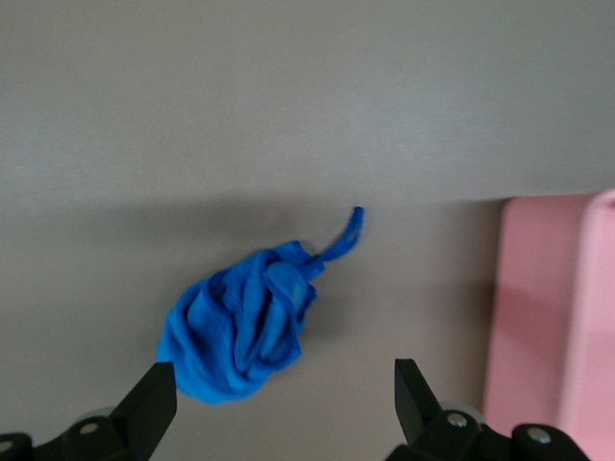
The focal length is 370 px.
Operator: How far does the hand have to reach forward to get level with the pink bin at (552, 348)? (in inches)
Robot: 1.5
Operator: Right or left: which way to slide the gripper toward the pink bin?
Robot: right
